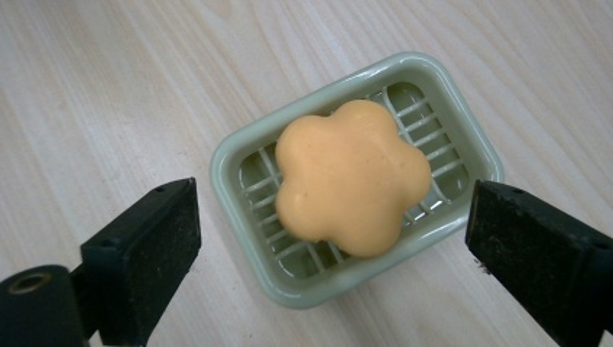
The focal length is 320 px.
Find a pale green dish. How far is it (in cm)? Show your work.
Location: (239, 155)
Edge pixels: (238, 239), (474, 116)
Apparent span = sqrt((474 - 238)^2 + (239 - 116)^2) = 266 px
True span: about 12.3 cm
Depth = focal length * true span / apparent span = 320 * 12.3 / 266 = 14.8 cm
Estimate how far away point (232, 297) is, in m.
0.164
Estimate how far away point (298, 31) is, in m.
0.183
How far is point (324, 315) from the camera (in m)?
0.164
